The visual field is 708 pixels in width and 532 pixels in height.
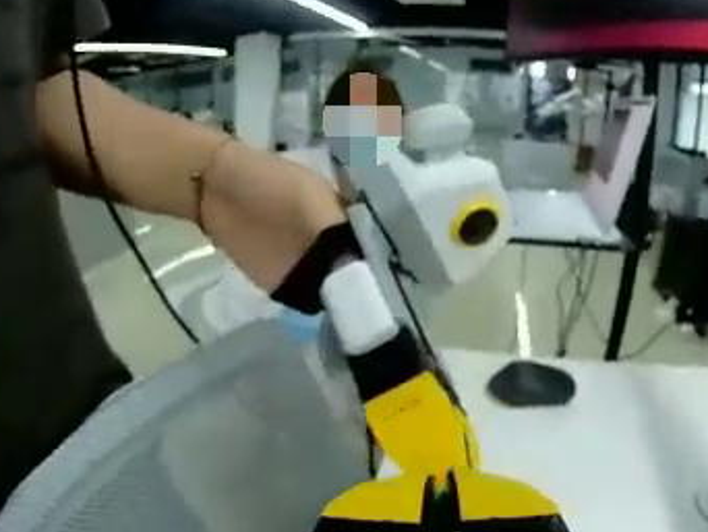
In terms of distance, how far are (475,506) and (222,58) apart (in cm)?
669.3

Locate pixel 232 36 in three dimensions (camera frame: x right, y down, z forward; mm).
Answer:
(-1865, -3219, 5514)

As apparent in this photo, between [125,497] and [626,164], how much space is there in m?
0.794

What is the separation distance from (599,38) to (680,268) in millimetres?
2120

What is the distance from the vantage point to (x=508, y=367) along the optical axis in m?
0.463

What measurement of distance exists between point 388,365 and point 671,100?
593.5cm

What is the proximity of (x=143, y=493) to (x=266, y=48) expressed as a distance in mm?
6437

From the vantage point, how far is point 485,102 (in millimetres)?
5002

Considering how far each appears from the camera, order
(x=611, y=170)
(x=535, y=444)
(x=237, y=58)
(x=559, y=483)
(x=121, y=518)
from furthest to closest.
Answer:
(x=237, y=58) > (x=611, y=170) > (x=535, y=444) > (x=559, y=483) > (x=121, y=518)

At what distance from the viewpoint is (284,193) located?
0.795 feet

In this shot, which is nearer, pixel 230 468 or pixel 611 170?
pixel 230 468

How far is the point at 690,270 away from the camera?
6.331 ft

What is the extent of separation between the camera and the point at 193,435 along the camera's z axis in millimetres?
260

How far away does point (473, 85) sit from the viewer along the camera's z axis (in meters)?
5.055

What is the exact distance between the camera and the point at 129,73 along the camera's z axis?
5.341 m

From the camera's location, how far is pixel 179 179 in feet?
0.964

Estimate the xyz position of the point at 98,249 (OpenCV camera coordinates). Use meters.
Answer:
(-2.185, -0.135, 3.265)

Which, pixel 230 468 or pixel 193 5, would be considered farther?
pixel 193 5

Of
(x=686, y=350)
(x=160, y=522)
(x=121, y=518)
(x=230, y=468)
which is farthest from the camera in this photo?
(x=686, y=350)

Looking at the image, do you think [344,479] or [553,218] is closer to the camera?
[344,479]

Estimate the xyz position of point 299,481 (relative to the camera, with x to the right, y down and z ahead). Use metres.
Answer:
(-0.048, 0.164, 0.310)

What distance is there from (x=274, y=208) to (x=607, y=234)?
618 millimetres

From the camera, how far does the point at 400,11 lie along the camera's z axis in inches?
207.99
